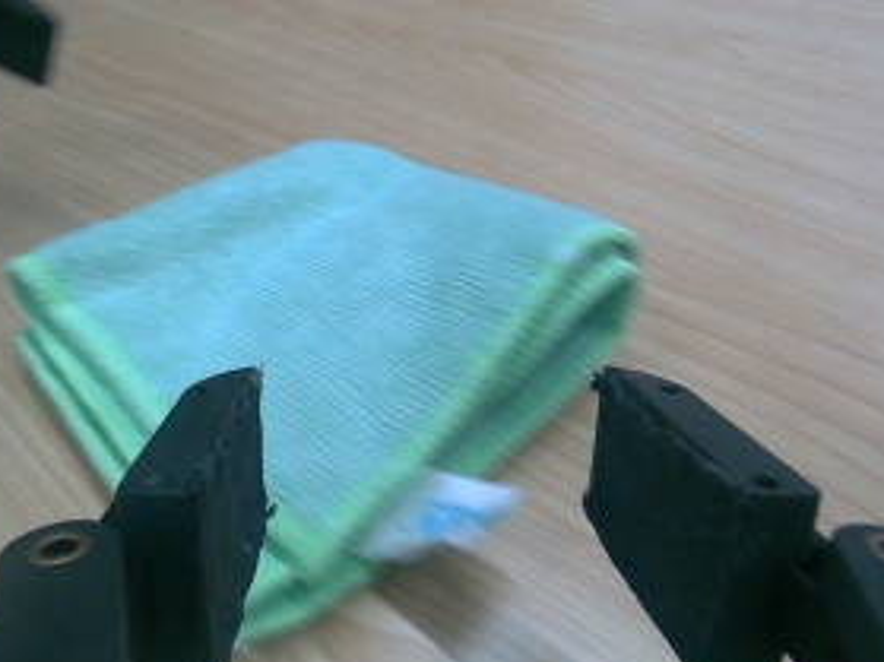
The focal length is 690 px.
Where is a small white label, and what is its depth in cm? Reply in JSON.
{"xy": [451, 508], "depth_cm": 13.6}
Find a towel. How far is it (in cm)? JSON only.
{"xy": [419, 292], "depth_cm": 16.4}
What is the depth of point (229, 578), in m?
0.079
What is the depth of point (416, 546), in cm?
13.6
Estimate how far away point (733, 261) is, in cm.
19.9
